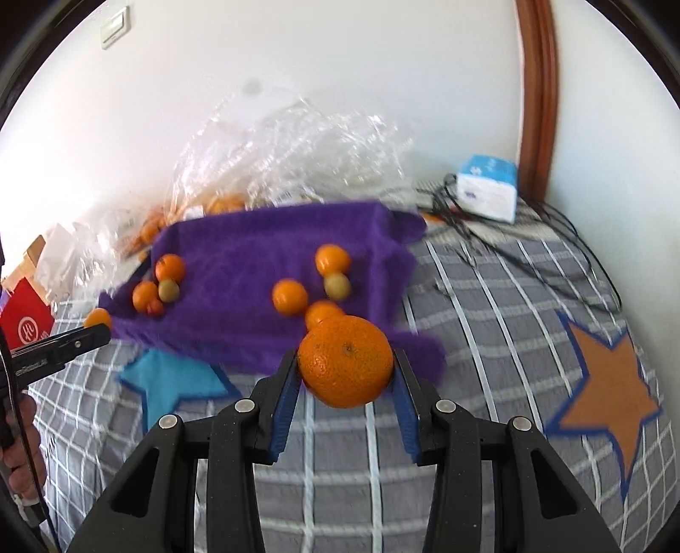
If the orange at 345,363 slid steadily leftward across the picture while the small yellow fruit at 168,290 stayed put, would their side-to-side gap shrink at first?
Yes

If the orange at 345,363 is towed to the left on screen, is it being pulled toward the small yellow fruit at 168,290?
Yes

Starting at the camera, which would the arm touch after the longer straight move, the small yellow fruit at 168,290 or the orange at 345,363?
The small yellow fruit

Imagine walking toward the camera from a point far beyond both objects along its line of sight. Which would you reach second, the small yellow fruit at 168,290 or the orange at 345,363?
The orange

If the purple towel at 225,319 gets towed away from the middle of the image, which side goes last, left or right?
Right

